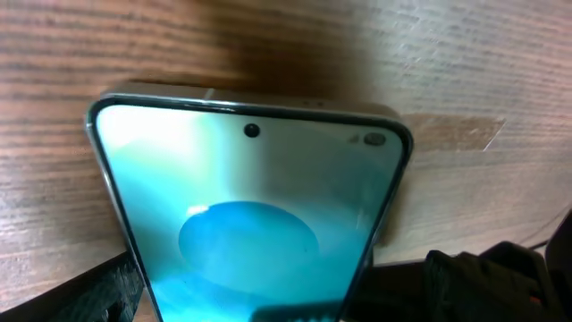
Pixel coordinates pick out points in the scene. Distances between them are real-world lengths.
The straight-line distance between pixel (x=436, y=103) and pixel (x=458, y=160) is 45 mm.
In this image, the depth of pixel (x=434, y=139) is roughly 120 mm.
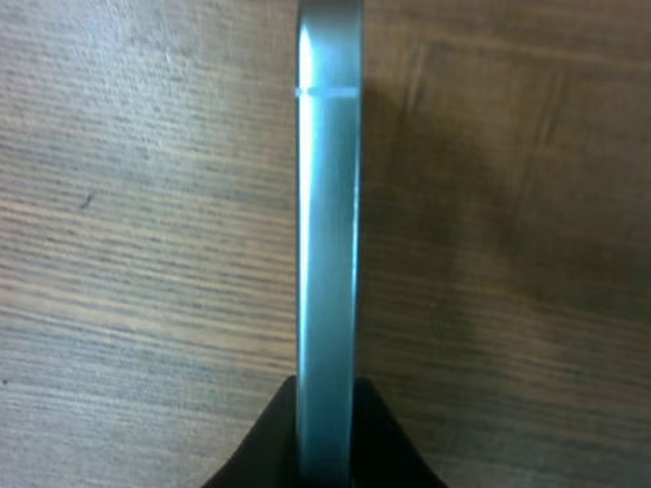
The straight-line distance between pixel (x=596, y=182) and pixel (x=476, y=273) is 40 mm.
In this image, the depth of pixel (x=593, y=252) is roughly 122 mm.
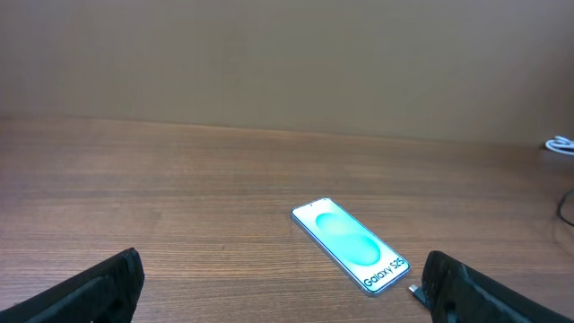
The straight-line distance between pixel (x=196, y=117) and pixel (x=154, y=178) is 204 mm.
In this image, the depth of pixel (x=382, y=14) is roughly 536 mm.
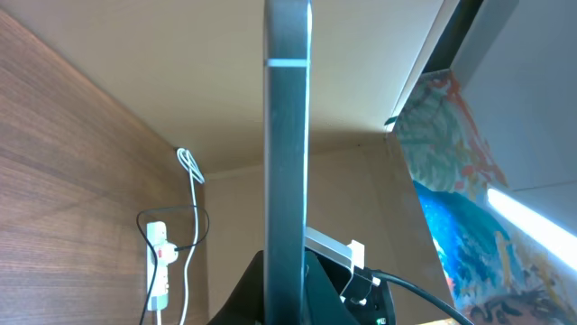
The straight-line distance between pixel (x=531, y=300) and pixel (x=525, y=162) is 1007 mm.
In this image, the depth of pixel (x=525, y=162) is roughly 2250 mm.
